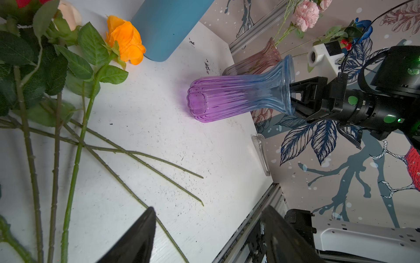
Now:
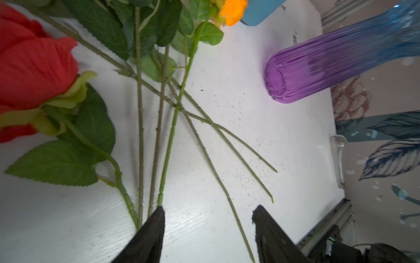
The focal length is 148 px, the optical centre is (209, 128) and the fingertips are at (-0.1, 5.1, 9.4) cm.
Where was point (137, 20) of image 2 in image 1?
[18, 77]
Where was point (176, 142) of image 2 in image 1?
[84, 178]
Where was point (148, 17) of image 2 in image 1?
[30, 73]
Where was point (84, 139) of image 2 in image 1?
out of view
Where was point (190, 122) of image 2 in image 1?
[96, 156]
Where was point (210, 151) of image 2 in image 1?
[127, 177]
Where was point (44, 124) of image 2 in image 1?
out of view
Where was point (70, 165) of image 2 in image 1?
out of view
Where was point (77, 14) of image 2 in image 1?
out of view
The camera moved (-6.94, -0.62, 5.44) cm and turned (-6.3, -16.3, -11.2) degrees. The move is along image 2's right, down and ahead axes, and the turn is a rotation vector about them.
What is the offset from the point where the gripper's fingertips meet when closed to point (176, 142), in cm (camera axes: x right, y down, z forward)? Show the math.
In image 1: (84, 178)
Lens distortion: small
Corrected for the turn = (84, 178) rotated by (6.3, 16.3, 11.2) degrees = (141, 137)
Parallax in x = 141 - 176 = -35 px
Pixels from centre = 141 - 209 = -68 px
Depth = (focal length × move right - pixels from centre × move ahead) / parallax = (148 × (-6.94) - (-68) × 5.44) / (-35) = (-1027.12 - (-369.92)) / (-35) = -657.2 / (-35) = 18.8 cm
Right of the camera = (x - centre x) × depth / focal length = (176 - 209) × 18.8 / 148 = -4.2 cm
Down from the camera = (y - centre y) × depth / focal length = (142 - 128) × 18.8 / 148 = 1.8 cm
From the fingertips = (right, down, depth) - fingertips = (-4.2, 1.8, 18.8) - (-0.1, 5.1, 9.4) = (-4.1, -3.3, 9.4) cm
Would closing now pinch that exact spot? no
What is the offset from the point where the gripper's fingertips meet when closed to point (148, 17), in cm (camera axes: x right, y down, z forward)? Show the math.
In image 1: (30, 73)
Lens distortion: small
Corrected for the turn = (30, 73) rotated by (6.3, 16.3, 11.2) degrees = (114, 45)
Parallax in x = 114 - 148 = -34 px
Pixels from centre = 114 - 209 = -95 px
Depth = (focal length × move right - pixels from centre × move ahead) / parallax = (148 × (-6.94) - (-95) × 5.44) / (-34) = (-1027.12 - (-516.8)) / (-34) = -510.32 / (-34) = 15.0 cm
Right of the camera ≈ -6.2 cm
Down from the camera ≈ -10.5 cm
From the fingertips = (right, down, depth) - fingertips = (-6.2, -10.5, 15.0) - (-0.1, 5.1, 9.4) = (-6.1, -15.6, 5.6) cm
Would closing now pinch that exact spot? no
